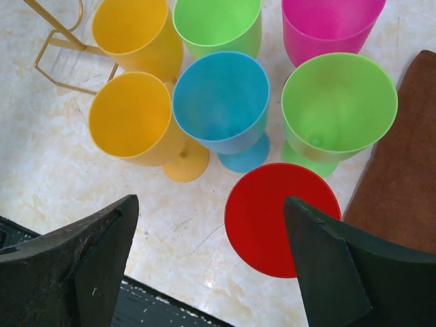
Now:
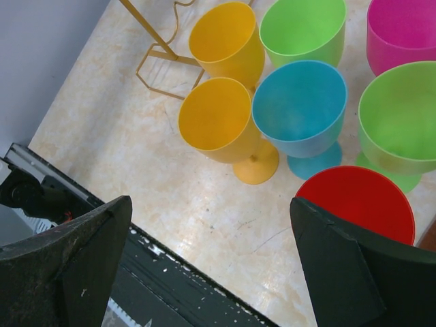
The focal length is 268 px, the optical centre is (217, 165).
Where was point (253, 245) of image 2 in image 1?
[192, 245]
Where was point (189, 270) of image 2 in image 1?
[126, 283]
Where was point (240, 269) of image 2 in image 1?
[181, 272]
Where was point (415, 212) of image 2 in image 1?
[337, 194]
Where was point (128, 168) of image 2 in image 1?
[40, 178]
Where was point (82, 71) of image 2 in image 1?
out of view
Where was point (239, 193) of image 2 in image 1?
[172, 193]
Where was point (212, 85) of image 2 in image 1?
[126, 81]
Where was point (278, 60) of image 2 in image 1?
[196, 52]
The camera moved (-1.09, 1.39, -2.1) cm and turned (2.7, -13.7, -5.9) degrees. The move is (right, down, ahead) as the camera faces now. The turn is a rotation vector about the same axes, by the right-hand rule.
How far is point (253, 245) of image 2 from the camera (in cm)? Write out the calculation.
Same point in image 1: (192, 245)
Lens distortion: small
With the camera's turn undone = (192, 245) rotated by (-2.7, 13.7, 5.9) degrees = (247, 260)
Shift in y = 260 - 245 = 15 px
Pixels from centre = 260 - 165 = 95 px
Depth = (focal length * move down - pixels from centre * move ahead) / shift = (268 * 1.39 - 95 * (-2.1)) / 15 = (372.52 - (-199.5)) / 15 = 572.02 / 15 = 38.1 cm
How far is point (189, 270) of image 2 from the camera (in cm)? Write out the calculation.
Same point in image 1: (126, 283)
Lens distortion: small
With the camera's turn undone = (126, 283) rotated by (-2.7, 13.7, 5.9) degrees = (180, 285)
Shift in y = 285 - 270 = 15 px
Pixels from centre = 285 - 165 = 120 px
Depth = (focal length * move down - pixels from centre * move ahead) / shift = (268 * 1.39 - 120 * (-2.1)) / 15 = (372.52 - (-252)) / 15 = 624.52 / 15 = 41.6 cm
